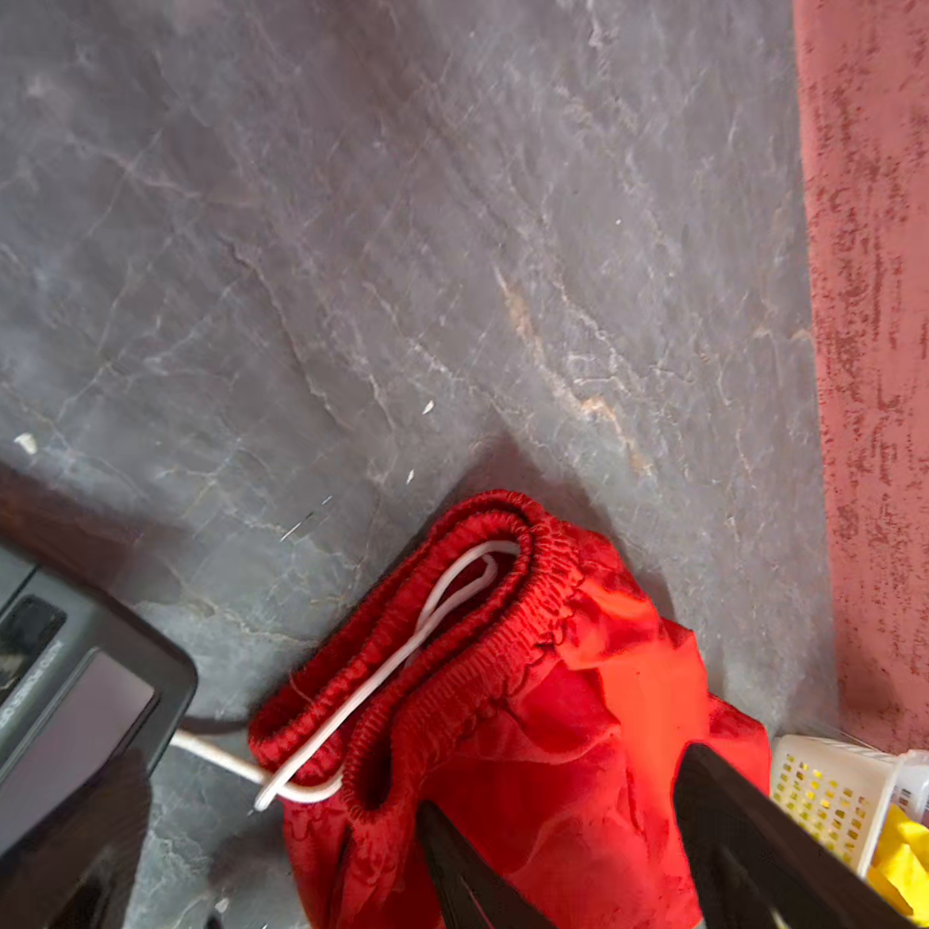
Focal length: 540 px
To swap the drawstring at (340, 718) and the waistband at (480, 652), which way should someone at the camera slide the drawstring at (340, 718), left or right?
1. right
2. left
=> 1
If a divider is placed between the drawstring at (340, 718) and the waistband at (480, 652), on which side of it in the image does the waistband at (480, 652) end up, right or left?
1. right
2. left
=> 1
